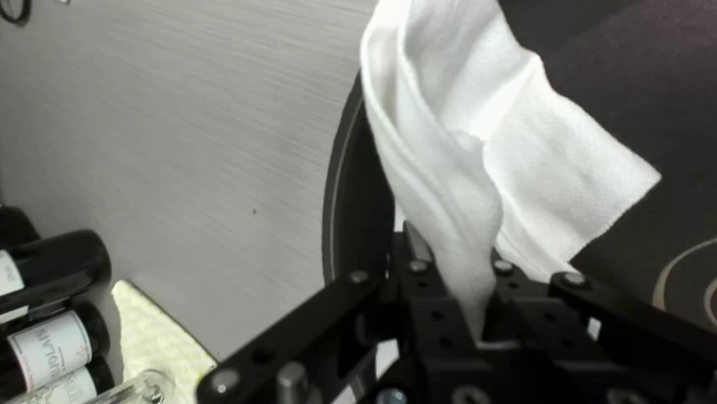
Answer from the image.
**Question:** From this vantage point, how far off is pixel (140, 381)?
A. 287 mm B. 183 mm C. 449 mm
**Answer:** C

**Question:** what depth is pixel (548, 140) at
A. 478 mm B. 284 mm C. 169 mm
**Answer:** C

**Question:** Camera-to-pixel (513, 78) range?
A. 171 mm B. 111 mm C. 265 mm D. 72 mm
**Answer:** A

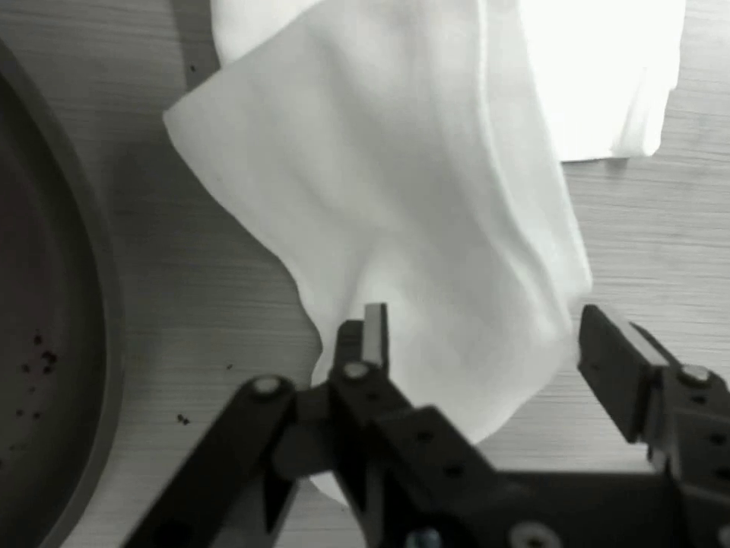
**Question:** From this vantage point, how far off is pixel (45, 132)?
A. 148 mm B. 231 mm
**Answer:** B

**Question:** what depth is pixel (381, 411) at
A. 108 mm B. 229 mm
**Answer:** A

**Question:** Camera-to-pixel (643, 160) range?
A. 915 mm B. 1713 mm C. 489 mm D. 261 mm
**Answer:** D

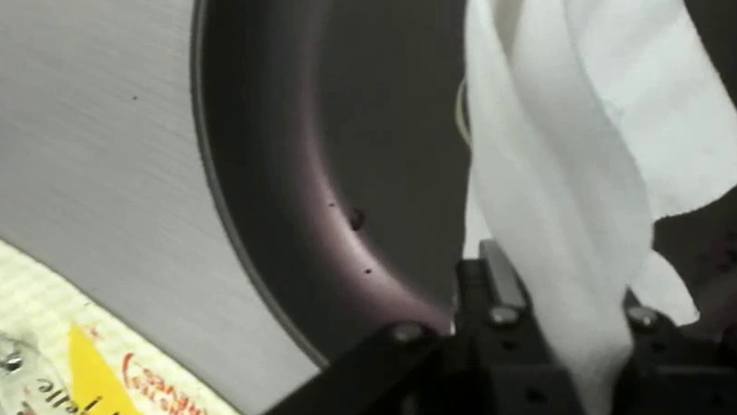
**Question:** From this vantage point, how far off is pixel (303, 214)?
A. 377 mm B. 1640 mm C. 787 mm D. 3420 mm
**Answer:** A

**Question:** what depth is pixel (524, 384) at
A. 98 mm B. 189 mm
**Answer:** A

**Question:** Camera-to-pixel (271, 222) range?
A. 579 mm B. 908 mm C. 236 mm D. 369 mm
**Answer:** D

